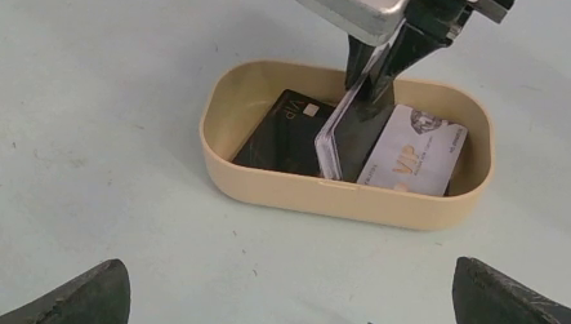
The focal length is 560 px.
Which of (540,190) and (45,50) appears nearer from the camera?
(540,190)

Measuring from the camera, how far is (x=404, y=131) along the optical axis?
38.8 centimetres

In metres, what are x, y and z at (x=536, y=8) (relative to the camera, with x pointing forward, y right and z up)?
(0.514, 0.231, 0.140)

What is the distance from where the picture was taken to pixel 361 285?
0.337 metres

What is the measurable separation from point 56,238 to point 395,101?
9.69 inches

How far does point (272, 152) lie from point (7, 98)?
21.5cm

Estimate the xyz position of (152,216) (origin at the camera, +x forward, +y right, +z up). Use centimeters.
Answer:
(36.7, -8.8, -3.6)

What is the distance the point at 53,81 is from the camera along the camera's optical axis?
44.3 centimetres

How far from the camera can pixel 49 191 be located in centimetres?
37.7

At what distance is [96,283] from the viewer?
0.408 feet

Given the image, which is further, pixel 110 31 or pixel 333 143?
pixel 110 31

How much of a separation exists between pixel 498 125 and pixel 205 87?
0.228m

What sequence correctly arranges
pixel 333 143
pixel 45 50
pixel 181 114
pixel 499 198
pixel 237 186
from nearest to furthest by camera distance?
pixel 333 143
pixel 237 186
pixel 499 198
pixel 181 114
pixel 45 50

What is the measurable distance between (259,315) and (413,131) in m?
0.166

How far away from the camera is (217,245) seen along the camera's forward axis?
13.92 inches

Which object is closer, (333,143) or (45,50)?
(333,143)

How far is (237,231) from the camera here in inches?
14.18

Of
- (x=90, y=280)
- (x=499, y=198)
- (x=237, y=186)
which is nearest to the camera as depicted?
(x=90, y=280)

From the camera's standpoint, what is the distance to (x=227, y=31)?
19.06 inches

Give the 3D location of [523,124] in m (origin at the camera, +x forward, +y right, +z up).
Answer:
(0.423, 0.183, 0.028)

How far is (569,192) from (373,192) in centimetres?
15.6

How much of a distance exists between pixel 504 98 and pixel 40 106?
36.0cm

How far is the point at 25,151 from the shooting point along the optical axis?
15.72 inches
